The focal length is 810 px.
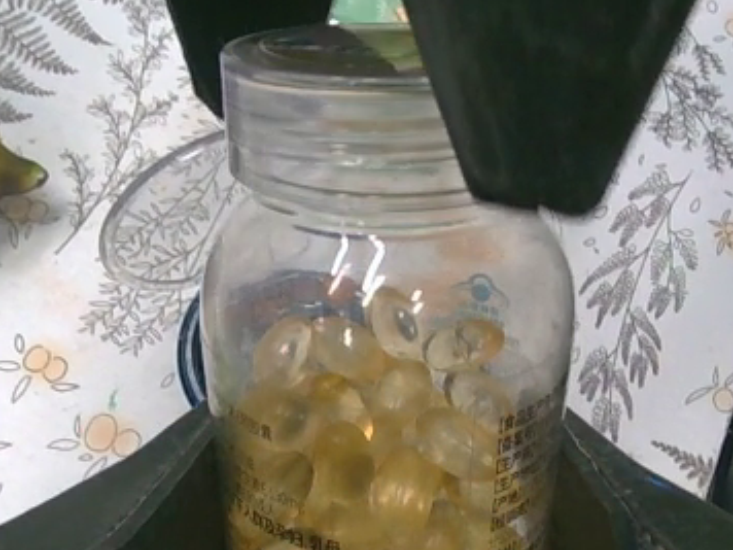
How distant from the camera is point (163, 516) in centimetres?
9.5

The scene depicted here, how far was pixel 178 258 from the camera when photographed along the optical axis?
0.300 meters

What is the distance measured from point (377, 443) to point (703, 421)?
8.42 inches

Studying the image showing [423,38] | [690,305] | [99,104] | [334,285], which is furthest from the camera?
[99,104]

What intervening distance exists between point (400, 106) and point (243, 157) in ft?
0.063

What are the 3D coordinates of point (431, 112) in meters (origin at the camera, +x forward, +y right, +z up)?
(0.080, 0.006, 0.016)

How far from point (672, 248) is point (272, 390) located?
0.237 metres

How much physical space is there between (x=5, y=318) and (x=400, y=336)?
242mm

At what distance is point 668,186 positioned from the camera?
0.307 metres

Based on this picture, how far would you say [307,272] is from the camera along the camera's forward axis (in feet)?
0.299

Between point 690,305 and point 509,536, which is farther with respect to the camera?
point 690,305

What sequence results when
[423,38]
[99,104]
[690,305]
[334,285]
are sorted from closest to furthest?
[423,38] < [334,285] < [690,305] < [99,104]

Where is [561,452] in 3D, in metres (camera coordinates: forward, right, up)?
(0.114, 0.028, -0.025)

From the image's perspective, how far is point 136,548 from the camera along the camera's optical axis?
86 millimetres

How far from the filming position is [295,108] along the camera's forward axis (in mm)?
83

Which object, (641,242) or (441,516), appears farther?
(641,242)

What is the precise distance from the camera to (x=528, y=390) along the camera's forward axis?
0.100m

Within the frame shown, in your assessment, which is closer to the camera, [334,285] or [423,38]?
[423,38]

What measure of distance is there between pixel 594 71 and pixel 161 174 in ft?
0.881

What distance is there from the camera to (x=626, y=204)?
30.4cm

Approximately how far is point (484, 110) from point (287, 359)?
0.143 ft

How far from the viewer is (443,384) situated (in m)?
0.093

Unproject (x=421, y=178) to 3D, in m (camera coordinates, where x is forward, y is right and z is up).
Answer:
(0.083, 0.006, 0.010)
